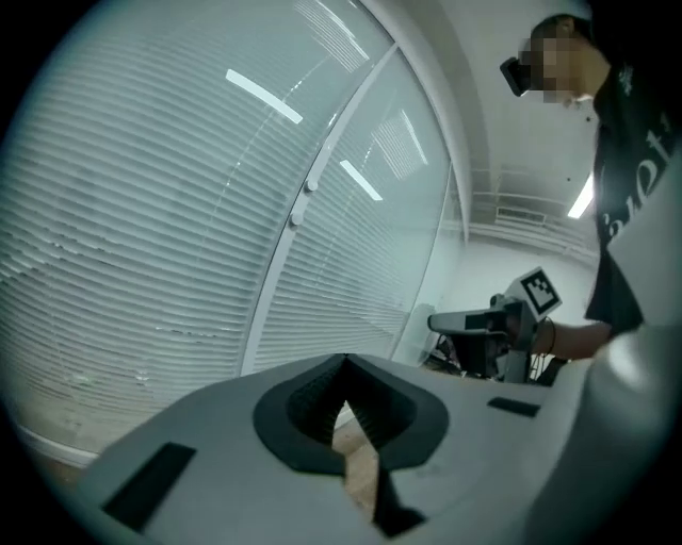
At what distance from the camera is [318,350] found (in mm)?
567

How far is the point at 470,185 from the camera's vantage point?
7.258 feet

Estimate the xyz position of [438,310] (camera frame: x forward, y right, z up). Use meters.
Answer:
(2.153, 1.431, -0.556)

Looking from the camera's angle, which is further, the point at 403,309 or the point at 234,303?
the point at 403,309

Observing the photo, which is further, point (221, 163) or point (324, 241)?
point (324, 241)

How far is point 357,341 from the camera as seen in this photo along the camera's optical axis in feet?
2.44

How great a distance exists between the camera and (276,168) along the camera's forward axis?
32.7cm

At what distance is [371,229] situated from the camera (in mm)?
614

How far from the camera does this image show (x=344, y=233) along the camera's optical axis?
523mm

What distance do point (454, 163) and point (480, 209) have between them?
224.7cm

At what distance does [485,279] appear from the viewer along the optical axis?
8.575 feet

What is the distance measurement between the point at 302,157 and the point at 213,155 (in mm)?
212

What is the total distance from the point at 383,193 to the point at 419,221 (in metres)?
0.44

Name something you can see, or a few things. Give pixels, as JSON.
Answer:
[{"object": "blinds", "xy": [140, 212]}]

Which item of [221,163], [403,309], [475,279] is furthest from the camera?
[475,279]

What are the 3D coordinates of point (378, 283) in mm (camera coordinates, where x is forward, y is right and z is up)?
(748, 173, -51)

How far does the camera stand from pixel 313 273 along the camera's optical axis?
1.561 feet

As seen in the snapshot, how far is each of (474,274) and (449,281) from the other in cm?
117.8
